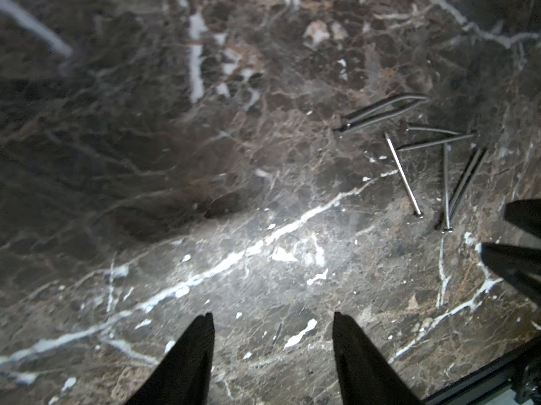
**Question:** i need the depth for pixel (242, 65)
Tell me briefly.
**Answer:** Its depth is about 12 cm.

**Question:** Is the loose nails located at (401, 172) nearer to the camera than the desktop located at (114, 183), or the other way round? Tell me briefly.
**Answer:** Looks like the desktop.

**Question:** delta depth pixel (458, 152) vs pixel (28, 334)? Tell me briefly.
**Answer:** Estimated 6 cm.

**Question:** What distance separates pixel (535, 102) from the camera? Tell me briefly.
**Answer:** I'd estimate 20 cm.

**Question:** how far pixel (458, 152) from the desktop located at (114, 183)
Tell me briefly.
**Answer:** Roughly 25 cm.

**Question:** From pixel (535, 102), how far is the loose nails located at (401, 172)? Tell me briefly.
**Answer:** I get 16 cm.

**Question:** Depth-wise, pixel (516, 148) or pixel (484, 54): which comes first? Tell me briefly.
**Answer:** Pixel (484, 54) is closer.

